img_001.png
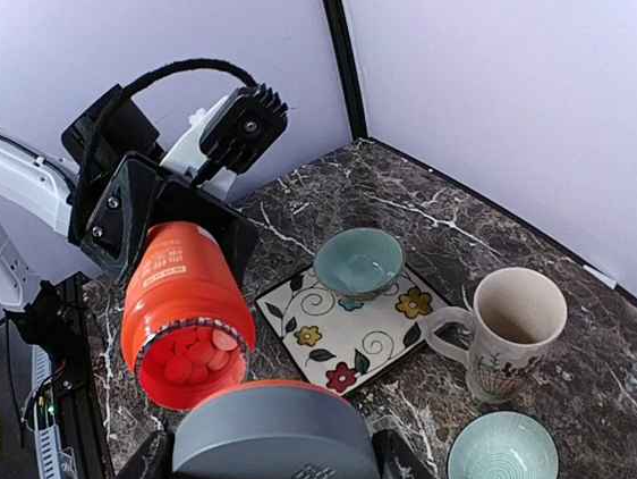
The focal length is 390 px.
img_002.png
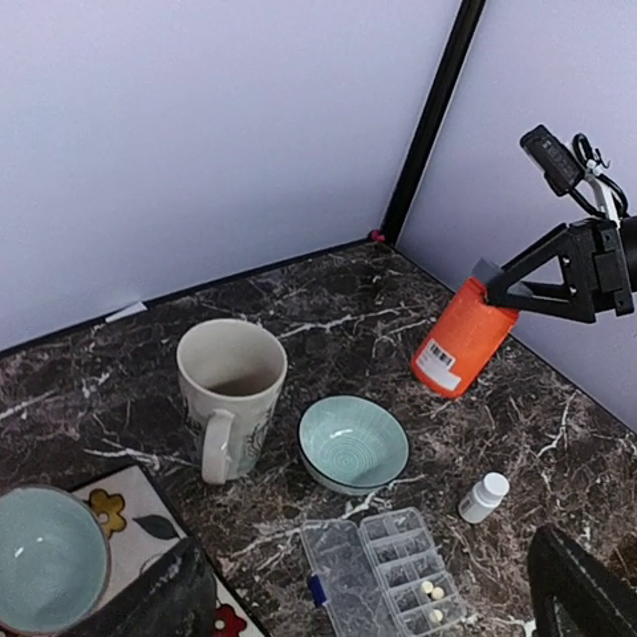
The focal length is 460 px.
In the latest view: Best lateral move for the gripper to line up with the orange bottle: right.
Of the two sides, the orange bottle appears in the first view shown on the left.
